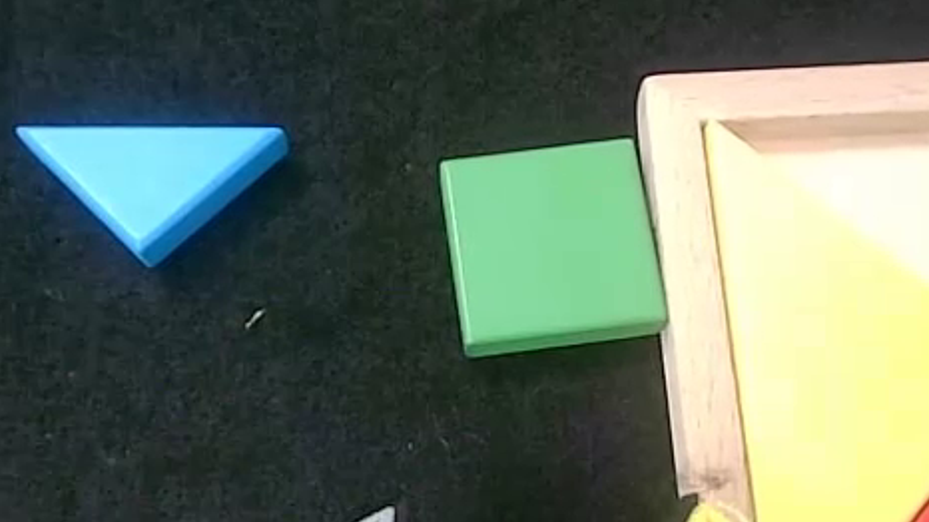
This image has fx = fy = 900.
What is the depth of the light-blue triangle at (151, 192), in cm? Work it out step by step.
True span ~ 2.5 cm
Edges: (151, 126), (151, 265)
Apparent span = 265 - 126 = 139 px
Distance = focal length * true span / apparent span = 900 * 2.5 / 139 = 16.2 cm
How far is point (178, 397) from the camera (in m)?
0.16
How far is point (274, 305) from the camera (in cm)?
16.2
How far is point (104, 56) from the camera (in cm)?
17.3
